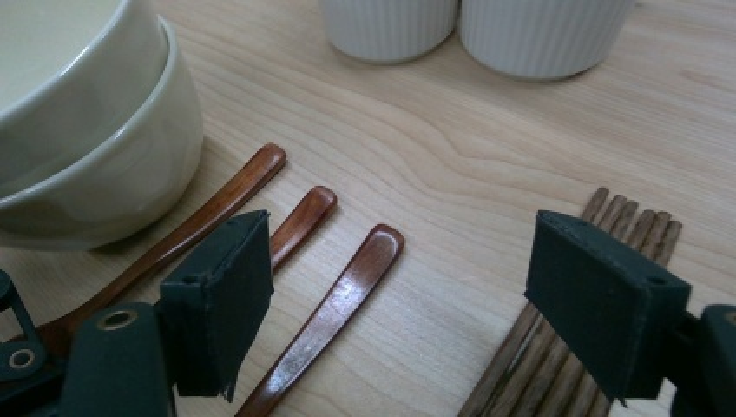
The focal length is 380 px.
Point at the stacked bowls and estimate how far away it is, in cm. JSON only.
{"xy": [87, 131], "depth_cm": 11.9}
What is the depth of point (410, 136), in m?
0.195
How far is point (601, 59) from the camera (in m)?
0.199
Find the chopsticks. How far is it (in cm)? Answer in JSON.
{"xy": [639, 225], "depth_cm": 15.0}
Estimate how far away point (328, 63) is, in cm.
23.6
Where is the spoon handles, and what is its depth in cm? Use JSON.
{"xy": [348, 287], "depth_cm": 15.1}
